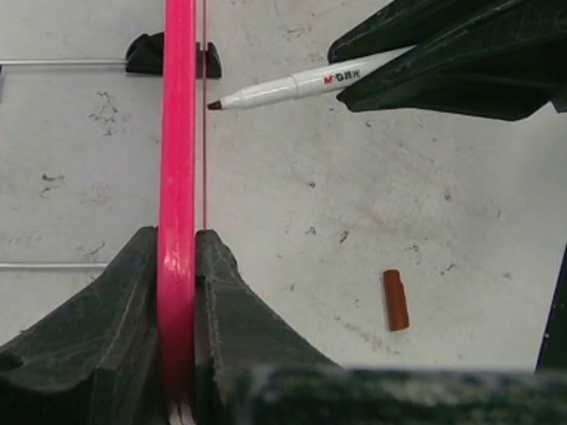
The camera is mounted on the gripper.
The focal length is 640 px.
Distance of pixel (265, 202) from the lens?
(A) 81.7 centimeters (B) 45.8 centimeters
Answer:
B
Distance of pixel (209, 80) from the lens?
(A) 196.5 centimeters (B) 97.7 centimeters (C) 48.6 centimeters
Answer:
C
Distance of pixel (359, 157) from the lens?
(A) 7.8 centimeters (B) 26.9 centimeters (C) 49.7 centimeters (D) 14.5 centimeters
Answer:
C
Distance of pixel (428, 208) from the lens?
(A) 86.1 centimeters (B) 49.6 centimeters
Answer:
B
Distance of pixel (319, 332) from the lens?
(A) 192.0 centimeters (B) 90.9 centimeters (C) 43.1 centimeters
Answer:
C
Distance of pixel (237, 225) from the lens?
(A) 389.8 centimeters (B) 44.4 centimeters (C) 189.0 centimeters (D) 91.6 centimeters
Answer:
B
